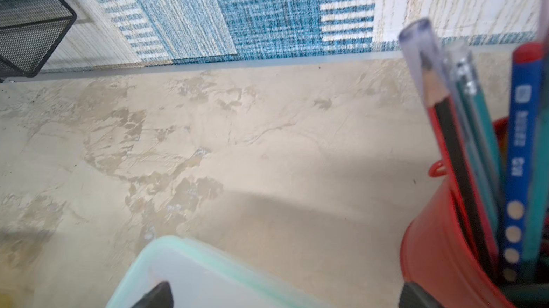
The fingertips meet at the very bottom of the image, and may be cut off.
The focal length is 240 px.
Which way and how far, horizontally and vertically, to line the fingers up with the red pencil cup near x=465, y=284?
2.9 in to the right; 0.1 in up

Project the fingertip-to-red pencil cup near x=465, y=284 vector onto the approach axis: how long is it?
0.2 in

